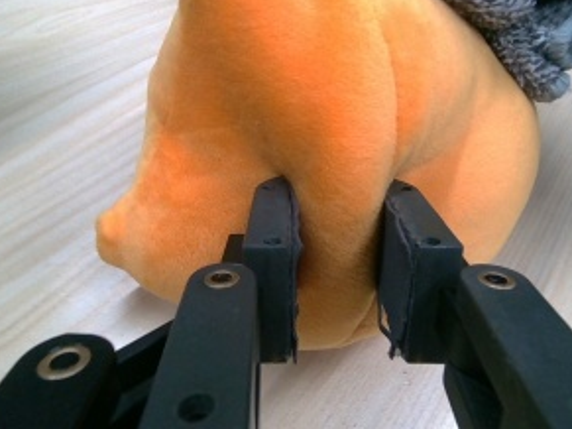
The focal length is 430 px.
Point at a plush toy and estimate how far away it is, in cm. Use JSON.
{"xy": [335, 83], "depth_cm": 8.7}
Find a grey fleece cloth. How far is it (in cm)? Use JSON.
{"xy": [543, 38], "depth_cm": 13.2}
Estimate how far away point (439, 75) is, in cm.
11.2
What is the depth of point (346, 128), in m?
0.087
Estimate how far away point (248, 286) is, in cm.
6.7
